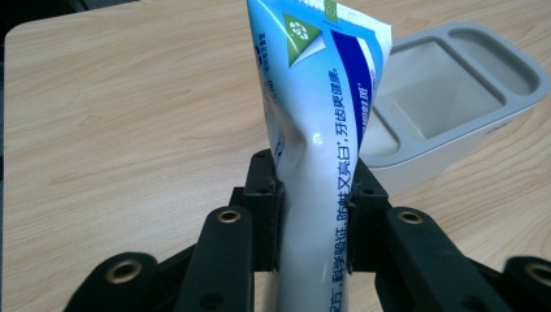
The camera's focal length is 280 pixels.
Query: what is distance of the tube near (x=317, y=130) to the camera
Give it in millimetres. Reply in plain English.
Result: From where the picture was taken, the tube near (x=317, y=130) is about 78 mm away.
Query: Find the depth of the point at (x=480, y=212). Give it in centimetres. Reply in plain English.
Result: From the lens, the point at (x=480, y=212) is about 25.1 cm away.
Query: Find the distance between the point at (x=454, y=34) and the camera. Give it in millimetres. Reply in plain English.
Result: Along the camera's viewing axis, the point at (x=454, y=34) is 202 mm out.
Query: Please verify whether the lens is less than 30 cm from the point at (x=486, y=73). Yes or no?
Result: Yes.
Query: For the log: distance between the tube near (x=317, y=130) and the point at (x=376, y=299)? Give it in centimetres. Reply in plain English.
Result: Measured in 3D, the distance from the tube near (x=317, y=130) to the point at (x=376, y=299) is 18.9 cm.
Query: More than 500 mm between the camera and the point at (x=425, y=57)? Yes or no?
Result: No.
